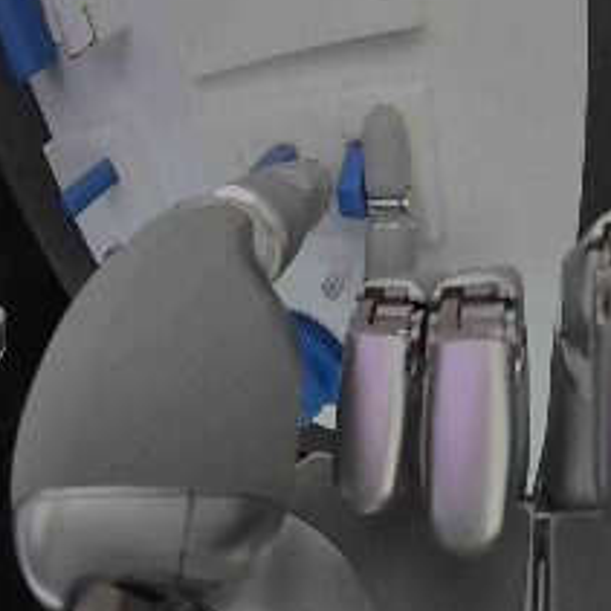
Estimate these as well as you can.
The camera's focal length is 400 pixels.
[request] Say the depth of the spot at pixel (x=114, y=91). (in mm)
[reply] It's 206 mm away.
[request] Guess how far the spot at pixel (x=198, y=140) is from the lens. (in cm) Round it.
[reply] Approximately 18 cm.
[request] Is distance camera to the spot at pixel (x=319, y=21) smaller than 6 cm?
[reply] no
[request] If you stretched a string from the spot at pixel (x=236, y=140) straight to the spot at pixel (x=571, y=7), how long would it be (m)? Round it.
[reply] I'd say 0.13 m.
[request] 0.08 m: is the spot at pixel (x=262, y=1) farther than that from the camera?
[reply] yes
